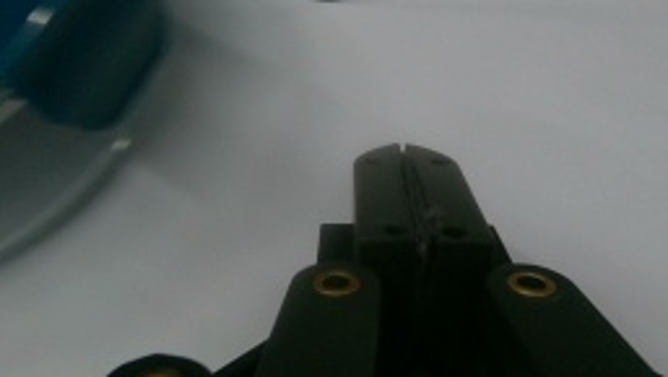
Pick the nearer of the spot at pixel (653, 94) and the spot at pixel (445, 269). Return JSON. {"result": "spot at pixel (445, 269)"}
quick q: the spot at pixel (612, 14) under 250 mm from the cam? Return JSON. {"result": true}
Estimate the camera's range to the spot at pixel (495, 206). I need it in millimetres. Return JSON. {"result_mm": 151}
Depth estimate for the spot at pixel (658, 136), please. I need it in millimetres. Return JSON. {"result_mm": 160}
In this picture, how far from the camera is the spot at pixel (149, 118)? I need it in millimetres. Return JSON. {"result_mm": 172}
